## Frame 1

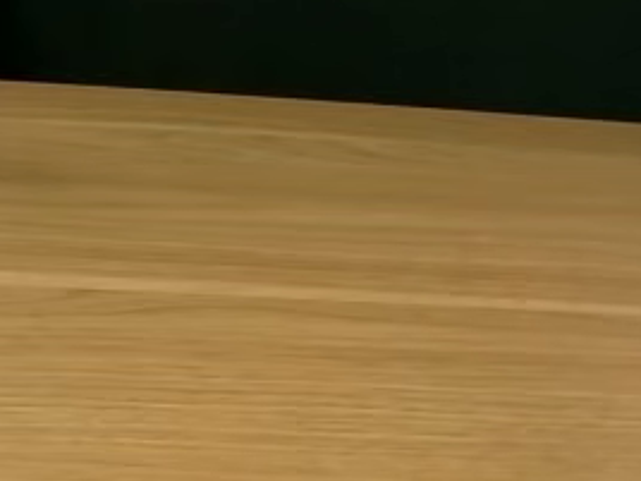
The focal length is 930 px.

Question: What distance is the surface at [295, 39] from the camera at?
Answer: 71.5 centimetres

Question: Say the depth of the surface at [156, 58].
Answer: 71.4 centimetres

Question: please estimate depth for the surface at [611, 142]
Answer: 62.2 centimetres

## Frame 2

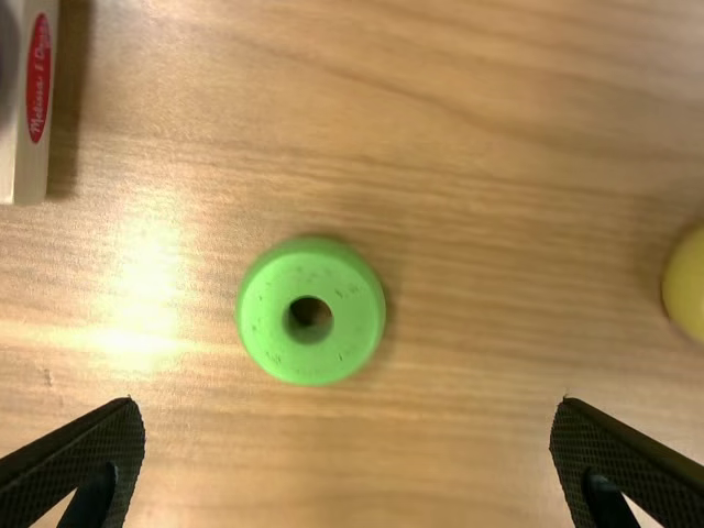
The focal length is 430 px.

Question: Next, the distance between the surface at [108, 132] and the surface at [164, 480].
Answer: 14.2 centimetres

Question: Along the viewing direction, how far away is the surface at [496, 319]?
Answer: 16.7 centimetres

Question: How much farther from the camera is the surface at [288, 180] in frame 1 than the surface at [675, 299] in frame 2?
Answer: 36.4 centimetres

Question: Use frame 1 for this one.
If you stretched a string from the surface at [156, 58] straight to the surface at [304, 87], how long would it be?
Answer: 11.4 centimetres

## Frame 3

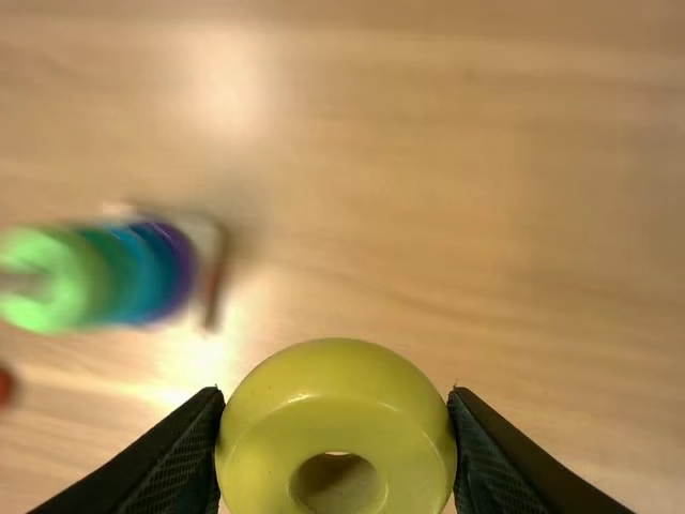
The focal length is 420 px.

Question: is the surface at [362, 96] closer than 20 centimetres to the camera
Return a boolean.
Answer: false

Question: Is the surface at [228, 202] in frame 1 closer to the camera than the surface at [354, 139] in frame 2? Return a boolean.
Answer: false

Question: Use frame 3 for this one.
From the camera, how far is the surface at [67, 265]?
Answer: 19.6 centimetres

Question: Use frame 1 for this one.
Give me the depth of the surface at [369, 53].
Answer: 72.3 centimetres

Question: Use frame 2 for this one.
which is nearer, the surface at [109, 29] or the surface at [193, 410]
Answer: the surface at [109, 29]

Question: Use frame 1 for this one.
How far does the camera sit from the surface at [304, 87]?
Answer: 73.2 centimetres

